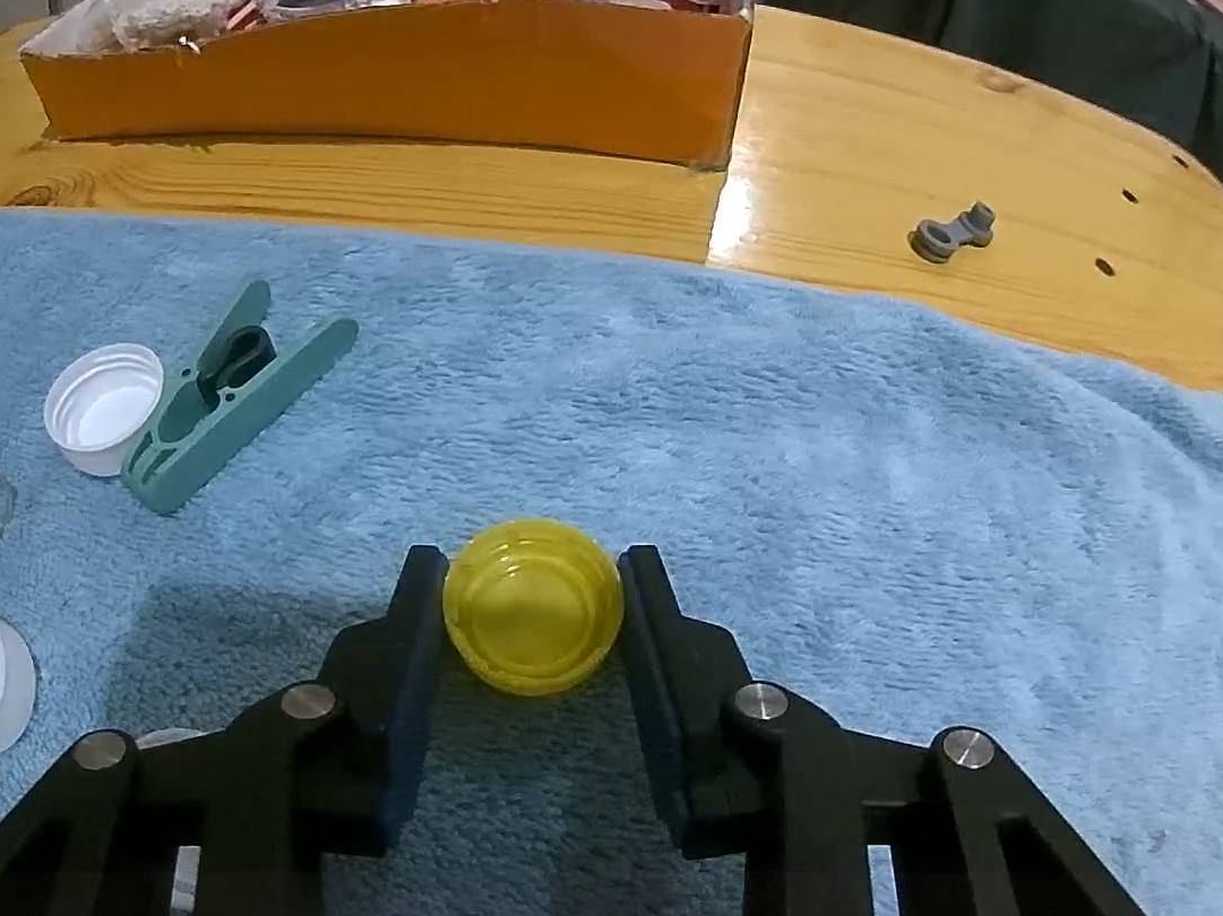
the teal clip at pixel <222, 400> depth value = 0.138 m
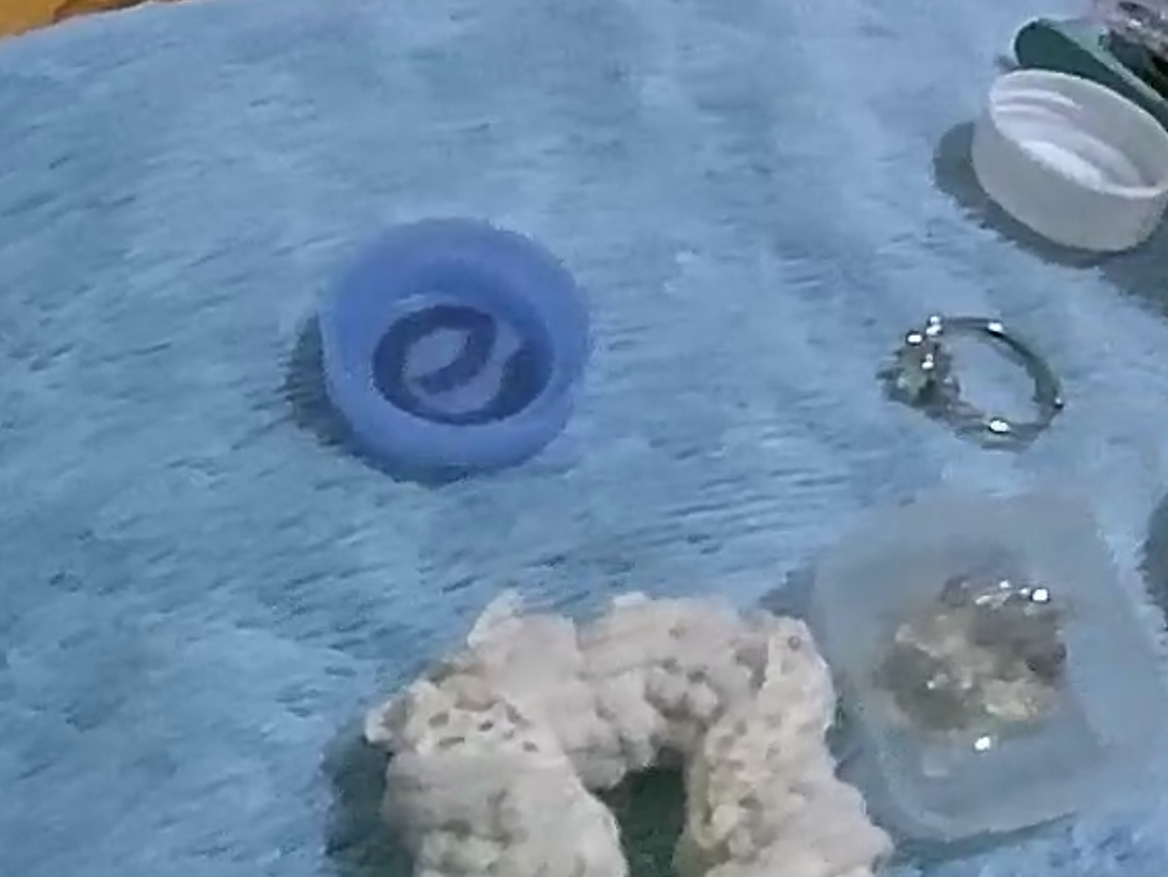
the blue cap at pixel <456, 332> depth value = 0.152 m
